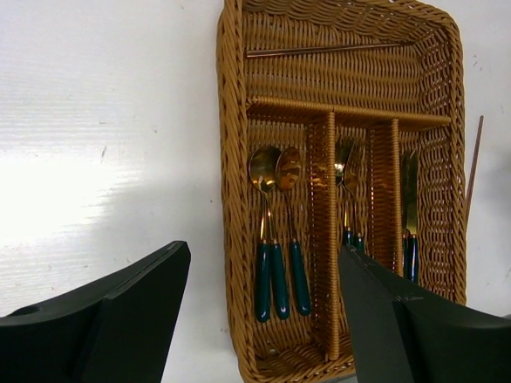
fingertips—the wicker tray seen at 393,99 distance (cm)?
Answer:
Around 36.2 cm
